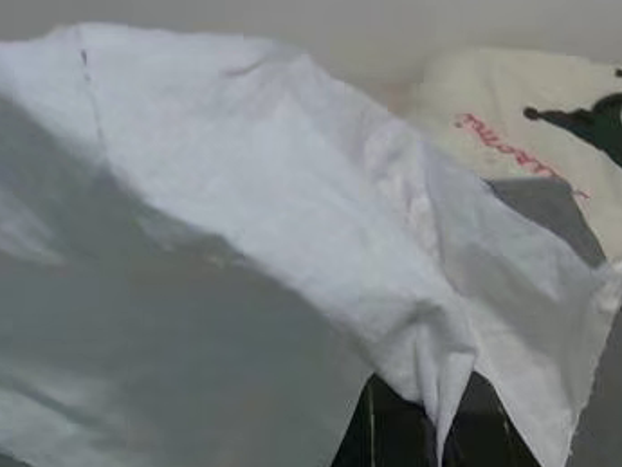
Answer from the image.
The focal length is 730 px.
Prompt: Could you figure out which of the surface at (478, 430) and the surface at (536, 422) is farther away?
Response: the surface at (536, 422)

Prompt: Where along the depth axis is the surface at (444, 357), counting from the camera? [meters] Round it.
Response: approx. 0.09 metres

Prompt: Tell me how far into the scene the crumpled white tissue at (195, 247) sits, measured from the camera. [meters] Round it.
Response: approx. 0.10 metres

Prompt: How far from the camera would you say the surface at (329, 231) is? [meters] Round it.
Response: approx. 0.10 metres

